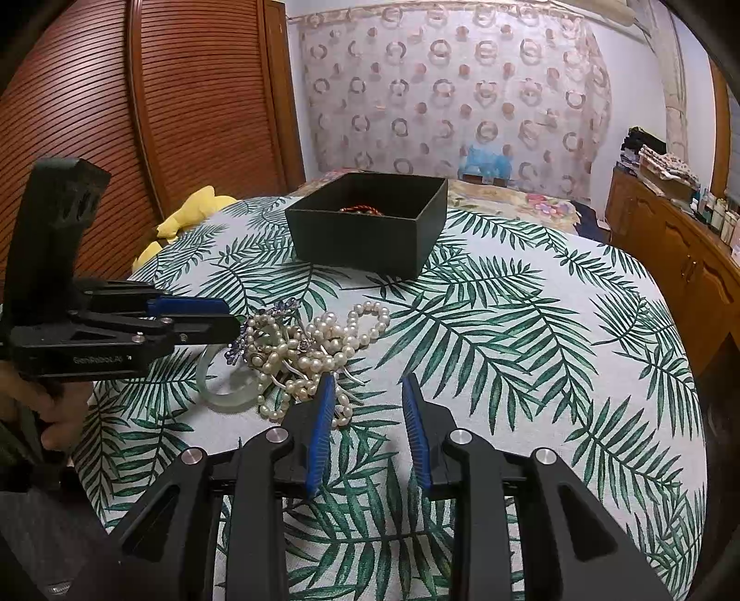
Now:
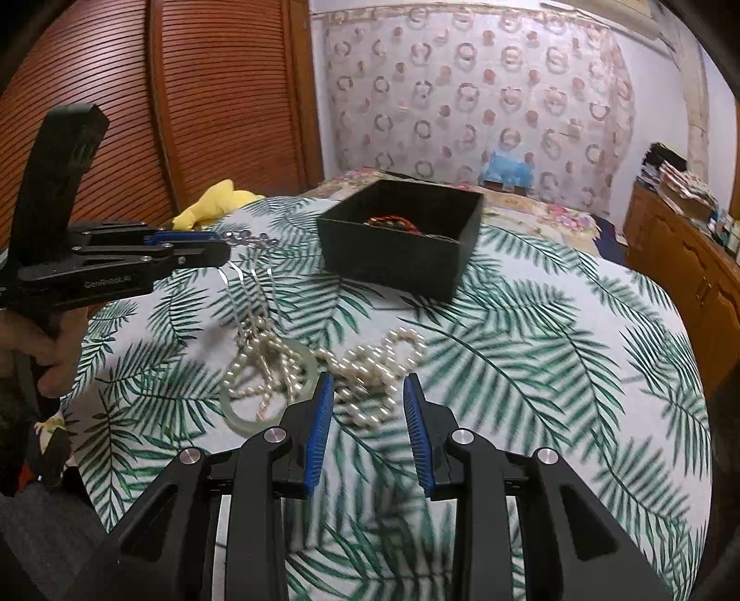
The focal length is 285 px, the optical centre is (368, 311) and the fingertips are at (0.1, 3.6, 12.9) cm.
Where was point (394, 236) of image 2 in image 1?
[359, 221]
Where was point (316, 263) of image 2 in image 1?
[289, 253]
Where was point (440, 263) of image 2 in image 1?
[403, 243]
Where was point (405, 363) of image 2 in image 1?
[369, 333]
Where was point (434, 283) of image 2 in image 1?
[399, 262]
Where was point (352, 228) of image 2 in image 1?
[318, 215]
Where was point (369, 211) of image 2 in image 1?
[339, 203]
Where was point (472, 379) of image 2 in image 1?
[435, 345]
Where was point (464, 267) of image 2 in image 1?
[430, 248]
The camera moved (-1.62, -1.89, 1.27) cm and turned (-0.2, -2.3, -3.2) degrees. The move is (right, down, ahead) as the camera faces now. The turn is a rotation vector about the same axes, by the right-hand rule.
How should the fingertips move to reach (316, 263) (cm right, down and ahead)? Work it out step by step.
Same point in image 1: (289, 253)
Lens distortion: too large to triangulate
Depth by eye: about 28.8 cm
Right of the camera: about -5.4 cm
Down from the camera: about -5.0 cm
Offset = (right, down, depth) - fingertips = (-5.4, -5.0, 28.8) - (0.1, 3.6, 12.9) = (-5.5, -8.6, 15.9) cm
If I closed now, would that point be between the fingertips? no
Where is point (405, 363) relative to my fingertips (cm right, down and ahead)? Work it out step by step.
Same point in image 1: (369, 333)
Lens distortion: small
With the camera's turn undone = (369, 333) rotated by (0.2, 2.3, 3.2) degrees = (379, 332)
Parallax in y = 332 - 363 = -31 px
Pixels from centre = 332 - 311 = 21 px
Depth = (focal length * move down - pixels from centre * move ahead) / parallax = (285 * (-1.89) - 21 * 1.27) / (-31) = (-538.65 - 26.67) / (-31) = -565.32 / (-31) = 18.2 cm
Right of the camera = (x - centre x) * depth / focal length = (405 - 368) * 18.2 / 285 = 2.4 cm
Down from the camera = (y - centre y) * depth / focal length = (363 - 311) * 18.2 / 285 = 3.3 cm
Offset = (right, down, depth) - fingertips = (2.4, 3.3, 18.2) - (0.1, 3.6, 12.9) = (2.3, -0.3, 5.3) cm
If I closed now, would that point be between the fingertips? no
